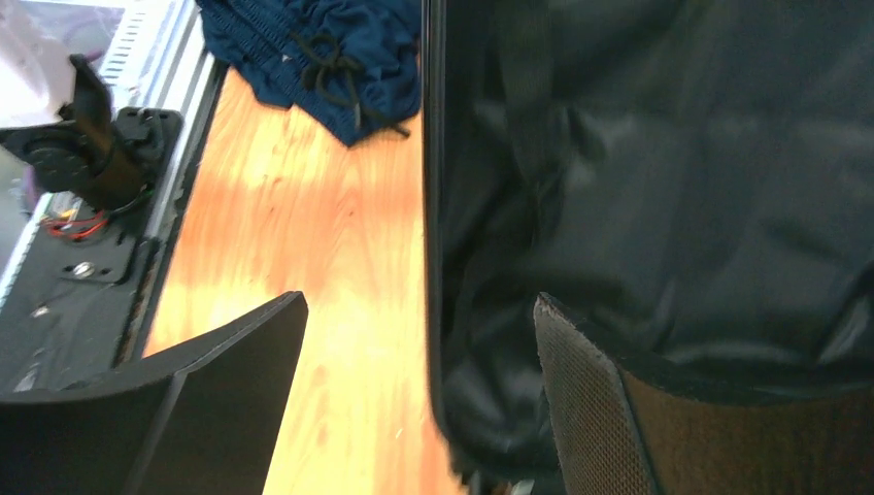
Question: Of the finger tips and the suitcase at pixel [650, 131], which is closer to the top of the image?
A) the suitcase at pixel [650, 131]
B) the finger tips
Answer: A

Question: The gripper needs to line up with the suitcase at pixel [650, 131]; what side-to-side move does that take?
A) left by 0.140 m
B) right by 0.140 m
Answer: B

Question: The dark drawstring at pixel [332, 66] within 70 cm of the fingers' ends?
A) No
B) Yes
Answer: B

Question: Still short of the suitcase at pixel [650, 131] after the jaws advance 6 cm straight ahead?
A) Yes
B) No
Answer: A

